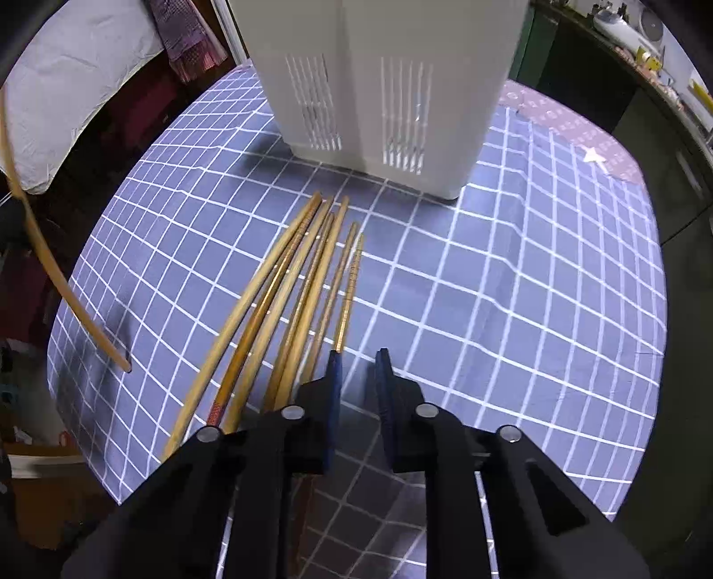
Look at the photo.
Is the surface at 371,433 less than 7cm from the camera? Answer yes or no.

No.

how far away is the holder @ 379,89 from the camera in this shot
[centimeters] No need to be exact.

11cm.

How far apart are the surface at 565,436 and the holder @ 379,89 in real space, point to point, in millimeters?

222mm.

